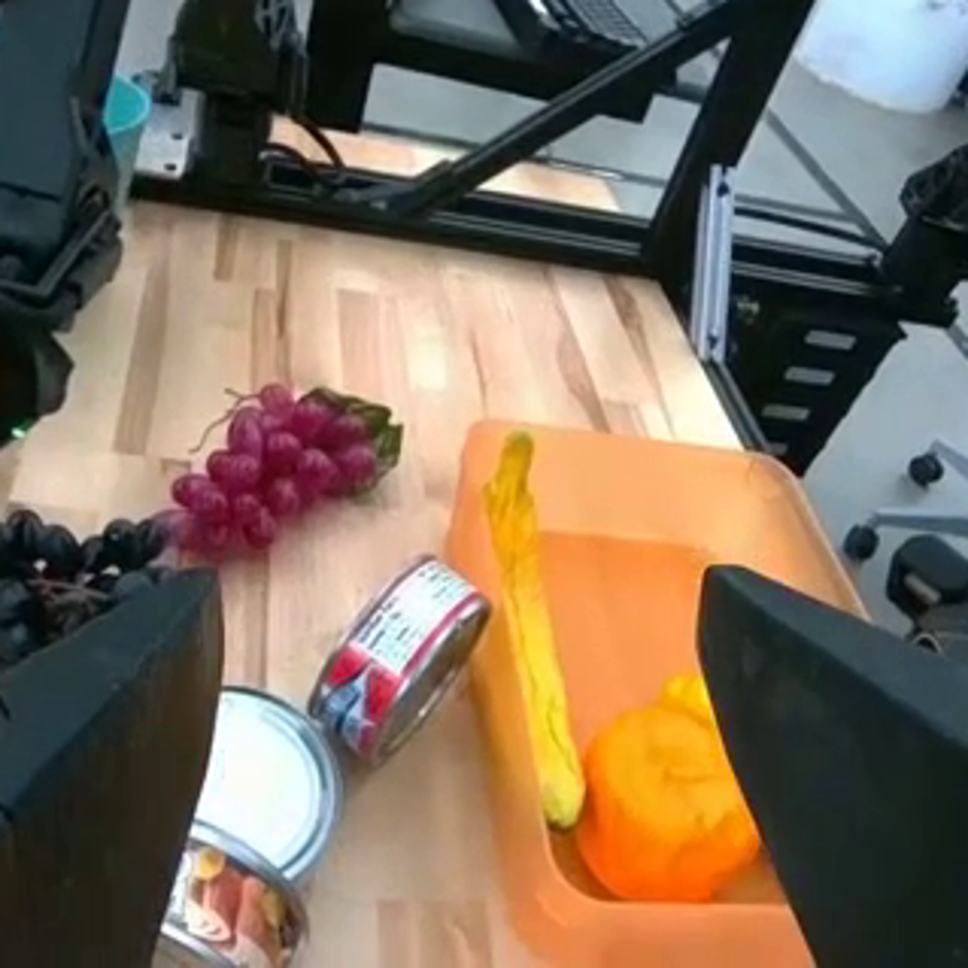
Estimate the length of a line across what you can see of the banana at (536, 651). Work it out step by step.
True span ≈ 17.9 cm
Edge pixels: (504, 443), (564, 830)
Apparent span = √((564 − 504)² + (830 − 443)²) = 392 px
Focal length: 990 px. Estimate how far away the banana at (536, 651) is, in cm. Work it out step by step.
Distance = focal length × true span ÷ apparent span = 990 × 17.9 ÷ 392 = 45.2 cm
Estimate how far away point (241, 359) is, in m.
0.620
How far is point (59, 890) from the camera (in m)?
0.065
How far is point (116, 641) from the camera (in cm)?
8.4
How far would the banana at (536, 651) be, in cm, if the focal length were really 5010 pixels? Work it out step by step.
Distance = focal length × true span ÷ apparent span = 5010 × 17.9 ÷ 392 = 228.8 cm
